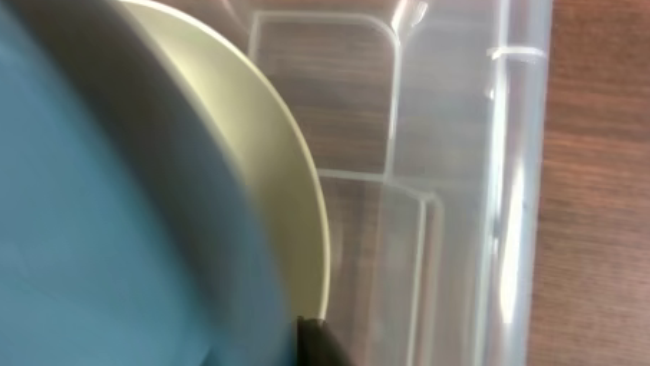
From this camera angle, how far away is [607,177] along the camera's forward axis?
20.7 cm

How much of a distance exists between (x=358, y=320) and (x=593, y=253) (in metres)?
0.104

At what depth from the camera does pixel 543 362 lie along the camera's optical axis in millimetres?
208

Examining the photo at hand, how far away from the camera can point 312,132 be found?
0.214 metres

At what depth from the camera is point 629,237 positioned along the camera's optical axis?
0.676 feet

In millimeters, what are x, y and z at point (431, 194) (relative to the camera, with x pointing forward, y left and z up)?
(210, -46, -5)

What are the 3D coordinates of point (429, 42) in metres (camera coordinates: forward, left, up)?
(0.210, -0.046, 0.063)

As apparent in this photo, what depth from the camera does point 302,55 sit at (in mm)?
214

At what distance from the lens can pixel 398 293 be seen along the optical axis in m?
0.211

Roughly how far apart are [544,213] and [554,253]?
0.058 ft

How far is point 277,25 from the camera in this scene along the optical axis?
0.215 meters

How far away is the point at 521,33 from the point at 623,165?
71 mm

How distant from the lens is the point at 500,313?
207mm

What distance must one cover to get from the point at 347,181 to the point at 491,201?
0.204ft

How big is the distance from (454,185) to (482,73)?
0.051 metres

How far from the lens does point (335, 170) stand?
0.704 ft

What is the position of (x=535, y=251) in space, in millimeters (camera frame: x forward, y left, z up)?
(208, -90, -29)

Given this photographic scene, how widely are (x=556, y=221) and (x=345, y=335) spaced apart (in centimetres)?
10.4
